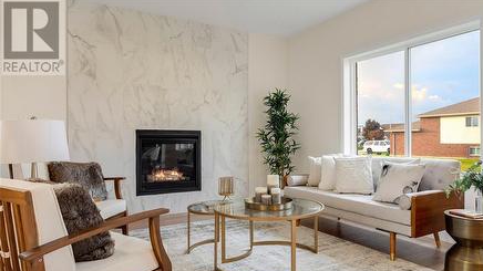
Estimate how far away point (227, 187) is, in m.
3.318
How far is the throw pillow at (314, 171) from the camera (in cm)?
450.4
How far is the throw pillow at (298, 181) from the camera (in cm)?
461.5
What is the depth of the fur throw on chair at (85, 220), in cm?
168.5
